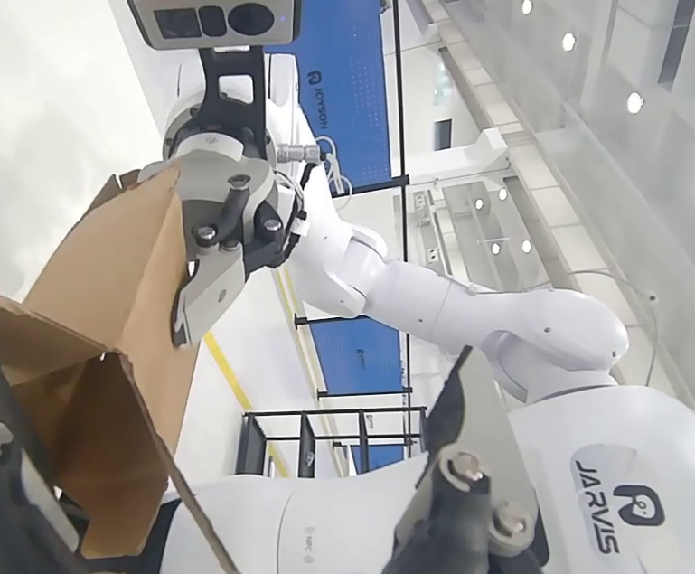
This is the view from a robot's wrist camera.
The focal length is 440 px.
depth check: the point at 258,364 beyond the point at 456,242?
Nope.

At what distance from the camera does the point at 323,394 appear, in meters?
4.37

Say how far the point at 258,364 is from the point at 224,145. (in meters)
2.89

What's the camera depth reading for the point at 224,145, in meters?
0.24

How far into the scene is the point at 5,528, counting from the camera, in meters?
0.05

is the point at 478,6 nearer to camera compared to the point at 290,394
Nope.

